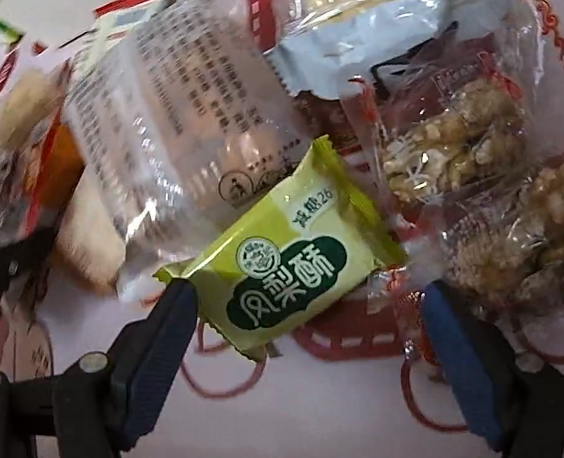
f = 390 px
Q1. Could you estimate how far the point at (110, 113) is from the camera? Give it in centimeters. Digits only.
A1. 13.2

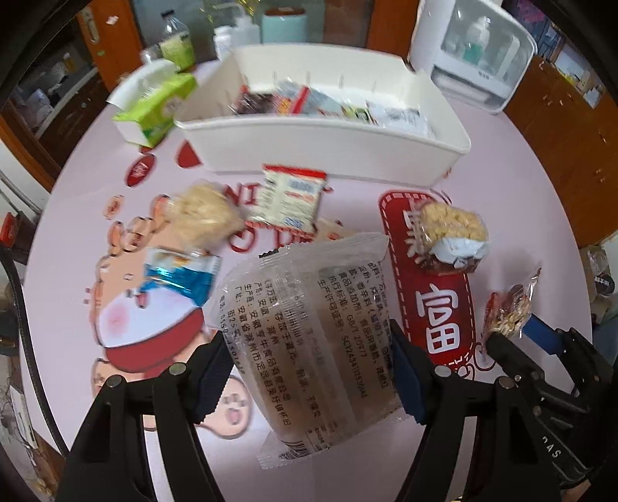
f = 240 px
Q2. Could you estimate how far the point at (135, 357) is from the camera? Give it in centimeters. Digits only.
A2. 18.7

